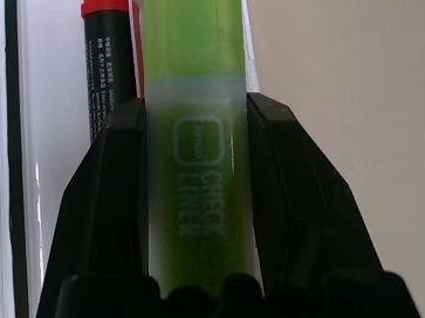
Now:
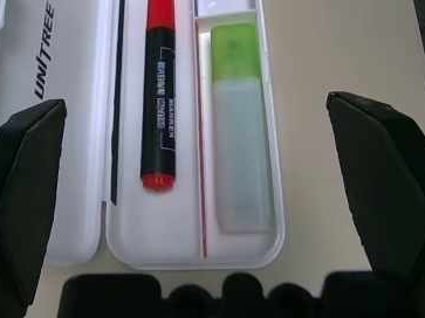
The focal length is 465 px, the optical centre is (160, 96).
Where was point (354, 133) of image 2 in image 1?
on the gripper
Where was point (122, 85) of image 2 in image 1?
[24, 108]
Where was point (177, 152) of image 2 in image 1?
hidden
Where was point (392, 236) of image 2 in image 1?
on the gripper
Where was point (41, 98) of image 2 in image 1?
out of view
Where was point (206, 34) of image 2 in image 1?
hidden
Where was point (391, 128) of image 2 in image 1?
on the gripper
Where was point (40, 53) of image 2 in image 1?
out of view
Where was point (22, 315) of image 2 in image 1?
on the gripper
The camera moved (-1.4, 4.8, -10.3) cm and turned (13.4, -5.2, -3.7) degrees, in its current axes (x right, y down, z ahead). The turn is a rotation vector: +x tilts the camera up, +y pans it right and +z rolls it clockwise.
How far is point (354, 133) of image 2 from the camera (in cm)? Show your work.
Same point in image 1: it moves with the camera, so can't triangulate
Depth by eye ≈ 10.8 cm
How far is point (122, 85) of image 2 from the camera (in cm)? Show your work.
Same point in image 1: (24, 108)
Lens distortion: small
With the camera's turn undone = (24, 108) rotated by (-13.4, 5.2, 3.7) degrees = (61, 210)
Disparity in y = 210 - 85 = 125 px
Pixels from centre = 210 - 96 = 114 px
Depth = (focal length * move down - pixels from centre * move ahead) / disparity = (465 * 4.8 - 114 * (-10.3)) / 125 = (2232 - (-1174.2)) / 125 = 3406.2 / 125 = 27.2 cm
